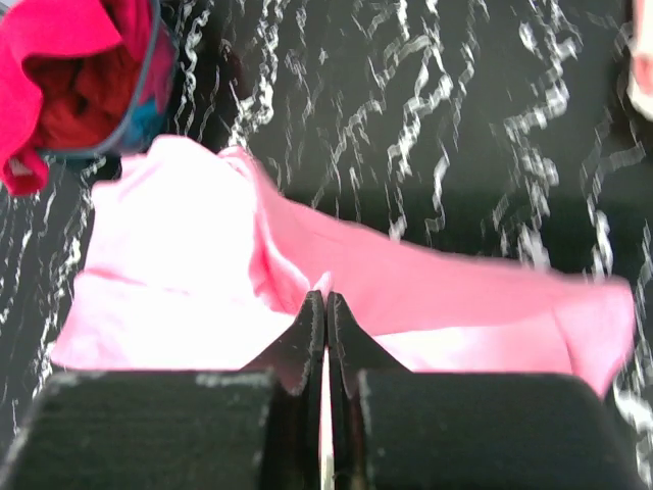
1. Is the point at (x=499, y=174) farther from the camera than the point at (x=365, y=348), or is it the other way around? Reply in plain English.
The point at (x=499, y=174).
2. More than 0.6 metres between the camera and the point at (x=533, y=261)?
nope
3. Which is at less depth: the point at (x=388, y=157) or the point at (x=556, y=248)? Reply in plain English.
The point at (x=556, y=248), it seems.
